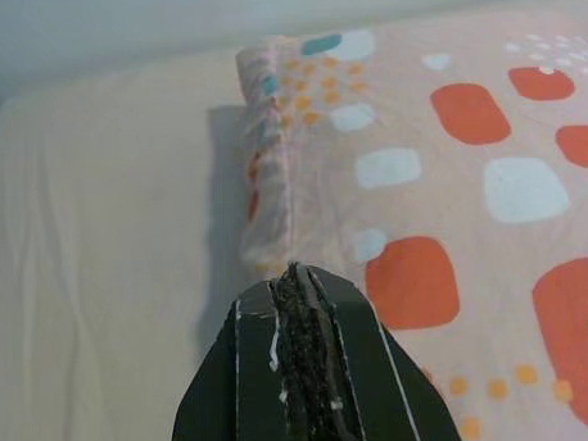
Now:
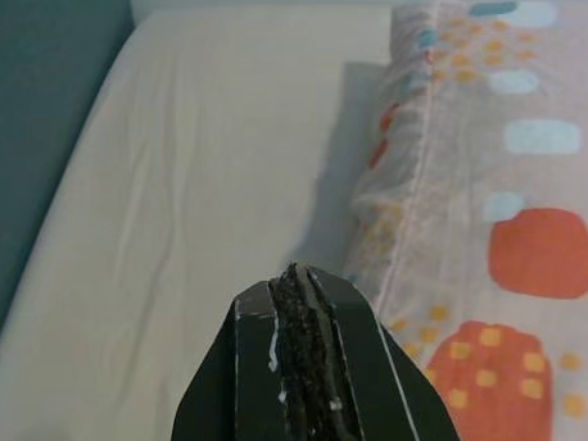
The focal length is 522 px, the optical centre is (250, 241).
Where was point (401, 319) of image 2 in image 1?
hidden
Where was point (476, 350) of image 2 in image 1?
hidden
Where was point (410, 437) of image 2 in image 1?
on the gripper
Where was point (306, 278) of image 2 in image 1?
on the gripper
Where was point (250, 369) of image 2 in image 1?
on the gripper
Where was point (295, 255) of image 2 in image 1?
[203, 318]
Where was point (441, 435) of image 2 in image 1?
on the gripper
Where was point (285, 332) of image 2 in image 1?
on the gripper
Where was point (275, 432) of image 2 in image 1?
on the gripper
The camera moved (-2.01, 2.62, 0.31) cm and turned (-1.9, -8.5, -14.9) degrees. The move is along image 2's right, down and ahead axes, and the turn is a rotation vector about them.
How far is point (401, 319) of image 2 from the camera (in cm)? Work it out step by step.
Match in image 1: hidden, so can't triangulate
Depth by eye ≈ 19.0 cm
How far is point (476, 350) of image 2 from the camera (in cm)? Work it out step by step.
Match in image 1: hidden, so can't triangulate
Depth by eye ≈ 17.8 cm
